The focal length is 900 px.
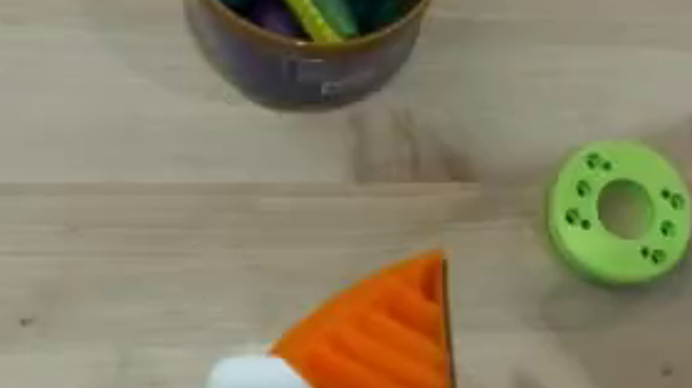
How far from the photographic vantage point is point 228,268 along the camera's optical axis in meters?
0.52

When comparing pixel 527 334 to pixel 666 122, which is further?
pixel 666 122

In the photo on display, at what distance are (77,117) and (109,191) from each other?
4.7cm

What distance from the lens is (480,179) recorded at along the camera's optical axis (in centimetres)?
55.7

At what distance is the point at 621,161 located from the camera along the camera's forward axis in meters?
0.54

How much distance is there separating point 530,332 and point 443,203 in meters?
0.09

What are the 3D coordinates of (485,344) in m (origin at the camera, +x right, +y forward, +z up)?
(0.083, 0.522, -0.089)

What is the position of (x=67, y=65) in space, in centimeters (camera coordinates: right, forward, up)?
(-15.6, 54.3, 7.1)

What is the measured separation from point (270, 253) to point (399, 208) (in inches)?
3.22

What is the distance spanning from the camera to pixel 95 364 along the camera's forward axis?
487 millimetres

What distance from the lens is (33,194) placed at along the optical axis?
1.687ft

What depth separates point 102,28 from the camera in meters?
0.56

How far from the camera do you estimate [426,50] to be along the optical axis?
0.58m

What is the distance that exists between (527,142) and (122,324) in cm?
26.8

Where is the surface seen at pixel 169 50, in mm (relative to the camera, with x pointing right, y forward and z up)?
(-102, 556, 83)

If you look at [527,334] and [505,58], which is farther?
[505,58]

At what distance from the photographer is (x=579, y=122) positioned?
58.1cm

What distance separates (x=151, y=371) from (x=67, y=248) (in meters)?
0.08

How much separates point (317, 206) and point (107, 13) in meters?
0.17

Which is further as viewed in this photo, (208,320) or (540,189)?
(540,189)

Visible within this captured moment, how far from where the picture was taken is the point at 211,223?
524 mm
